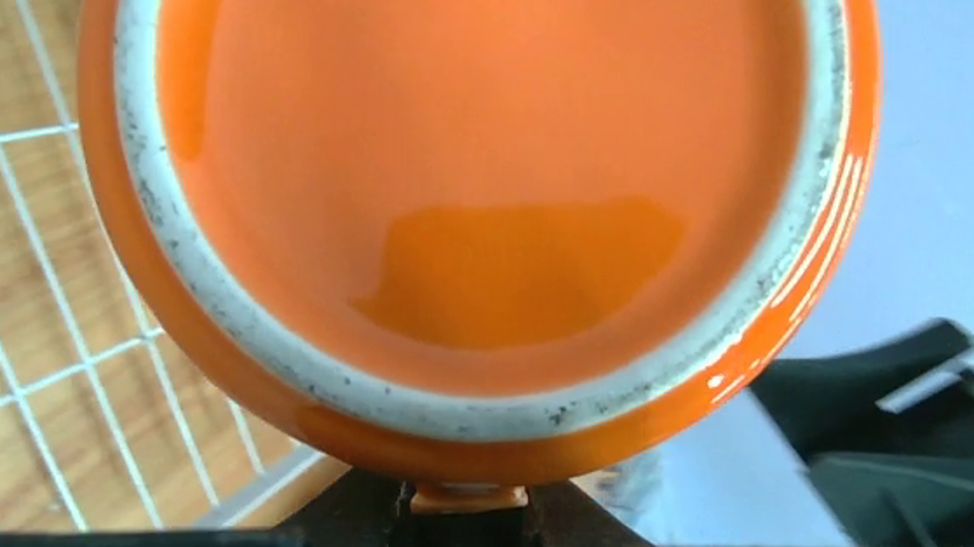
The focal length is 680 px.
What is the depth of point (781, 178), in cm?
8.2
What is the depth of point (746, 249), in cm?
8.2
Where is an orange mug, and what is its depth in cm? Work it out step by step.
Location: (480, 192)
Edge pixels: (98, 198), (861, 198)
Size in the image = 861 - 98 = 763 px
Real size: about 9.3 cm
Depth = focal length * real size / size in the image = 680 * 9.3 / 763 = 8.3 cm
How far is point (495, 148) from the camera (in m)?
0.09
